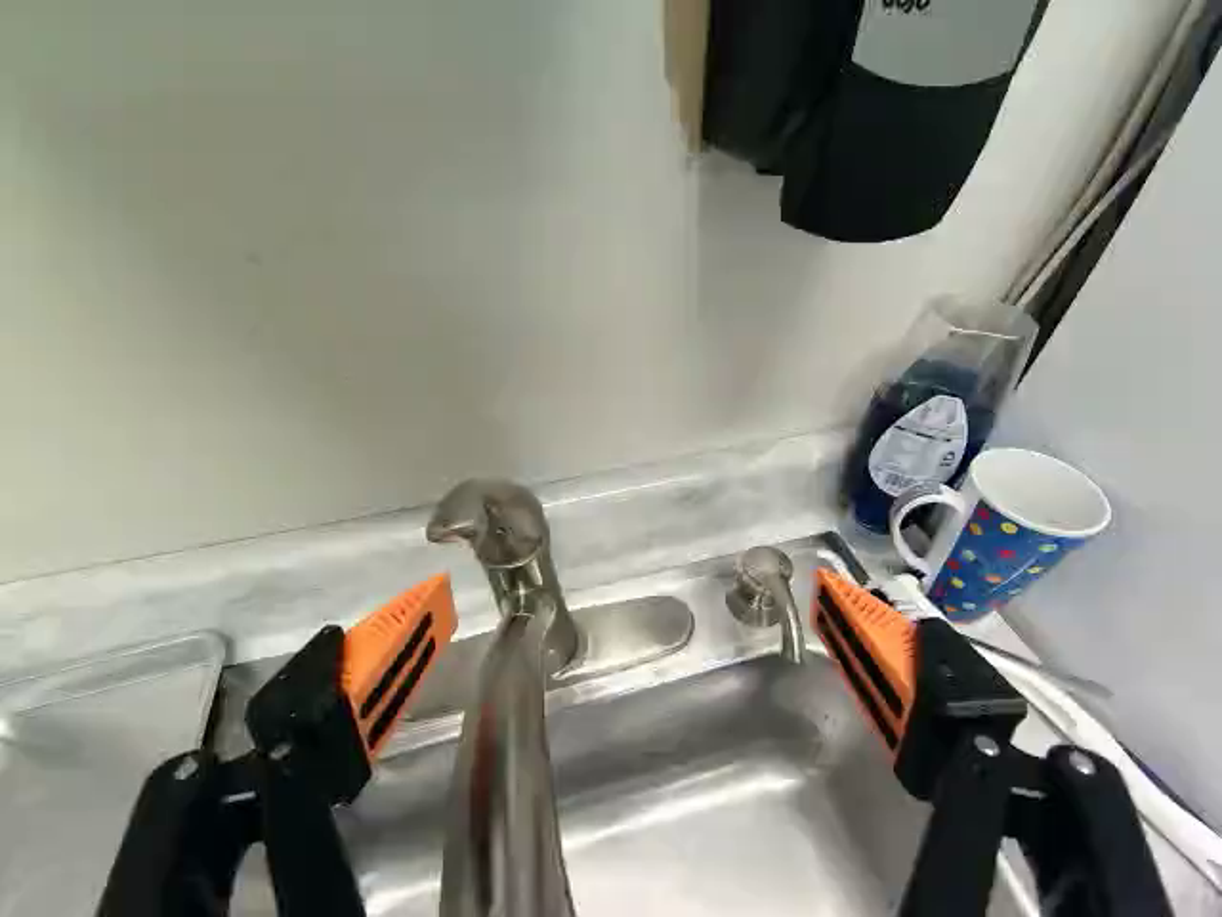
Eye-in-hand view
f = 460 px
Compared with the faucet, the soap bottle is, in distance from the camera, farther.
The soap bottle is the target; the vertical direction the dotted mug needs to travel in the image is up.
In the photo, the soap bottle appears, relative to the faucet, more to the right.
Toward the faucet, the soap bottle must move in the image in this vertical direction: down.
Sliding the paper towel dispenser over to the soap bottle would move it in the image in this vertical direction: down.
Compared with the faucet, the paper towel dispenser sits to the right in the photo.
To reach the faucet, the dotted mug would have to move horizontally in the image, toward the left.
